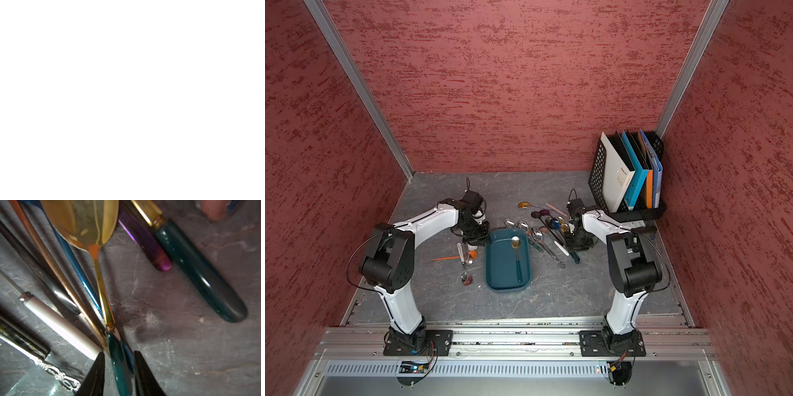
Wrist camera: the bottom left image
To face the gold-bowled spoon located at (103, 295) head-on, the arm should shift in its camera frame up.
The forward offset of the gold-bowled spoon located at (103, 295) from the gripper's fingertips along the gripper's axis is eight millimetres.
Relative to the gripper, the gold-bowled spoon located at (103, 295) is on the left.
